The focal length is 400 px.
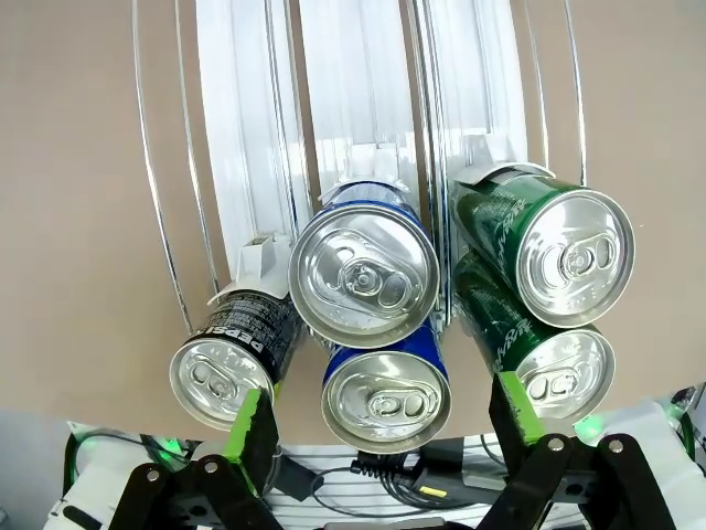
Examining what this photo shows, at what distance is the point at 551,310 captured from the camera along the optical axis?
13.3 centimetres

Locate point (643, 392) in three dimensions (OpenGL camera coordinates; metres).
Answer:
(0.286, -0.120, -0.305)

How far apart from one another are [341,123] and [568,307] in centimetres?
17.8

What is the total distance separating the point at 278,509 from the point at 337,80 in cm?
62.3

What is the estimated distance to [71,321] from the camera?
313mm

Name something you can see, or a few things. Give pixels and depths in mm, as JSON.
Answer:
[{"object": "lower-centre blue can", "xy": [388, 381], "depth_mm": 146}]

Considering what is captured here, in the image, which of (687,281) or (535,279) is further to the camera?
(687,281)

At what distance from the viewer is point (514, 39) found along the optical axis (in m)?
0.221

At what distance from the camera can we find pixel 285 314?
21.4 cm

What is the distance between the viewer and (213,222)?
0.275 metres

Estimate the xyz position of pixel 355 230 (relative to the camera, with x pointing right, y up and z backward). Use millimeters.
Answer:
(1, 13, -130)

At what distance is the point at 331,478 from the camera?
0.537m

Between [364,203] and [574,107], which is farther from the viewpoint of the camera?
[574,107]

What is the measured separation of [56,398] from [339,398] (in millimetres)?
395

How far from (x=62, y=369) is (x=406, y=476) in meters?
0.438

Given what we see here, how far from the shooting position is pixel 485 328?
0.606ft

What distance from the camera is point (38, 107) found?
0.249 m

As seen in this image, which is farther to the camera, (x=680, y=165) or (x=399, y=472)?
(x=399, y=472)
